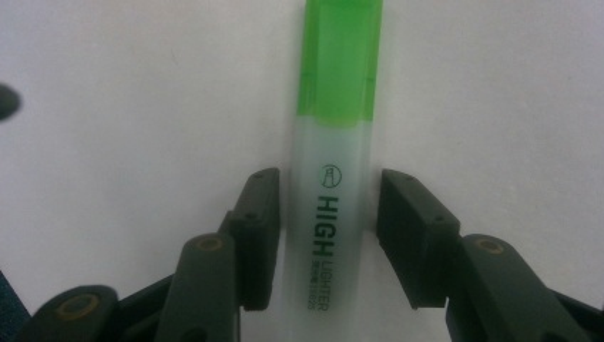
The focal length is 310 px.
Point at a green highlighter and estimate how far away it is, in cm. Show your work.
Location: (329, 167)
Edges: (292, 167), (368, 172)
Span in pixels = sqrt((368 - 292)^2 + (172 - 167)^2) = 76 px
Physical span ≈ 2.2 cm
Distance = focal length * physical span / span in pixels = 310 * 2.2 / 76 = 9.0 cm
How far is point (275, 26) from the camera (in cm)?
10.4
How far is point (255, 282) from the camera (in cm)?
7.1
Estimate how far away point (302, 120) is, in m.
0.087
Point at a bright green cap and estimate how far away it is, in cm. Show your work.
Location: (342, 20)
Edges: (302, 58), (375, 64)
Span in pixels = sqrt((375 - 302)^2 + (64 - 58)^2) = 73 px
Physical span ≈ 2.0 cm
Distance = focal length * physical span / span in pixels = 310 * 2.0 / 73 = 8.5 cm
